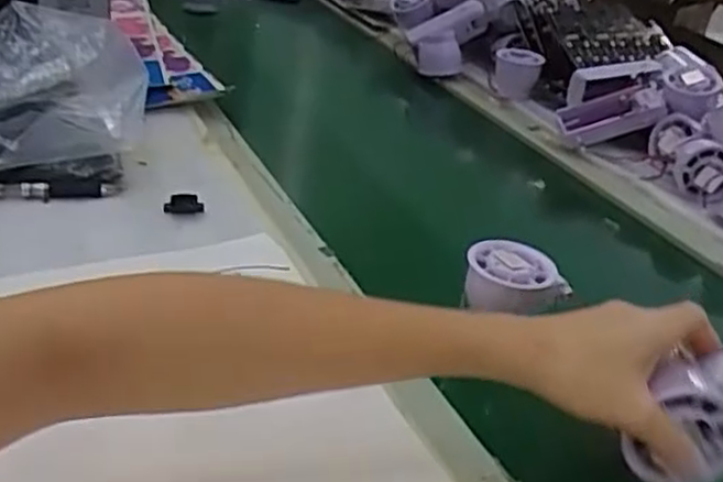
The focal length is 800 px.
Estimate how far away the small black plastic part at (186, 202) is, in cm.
61.1
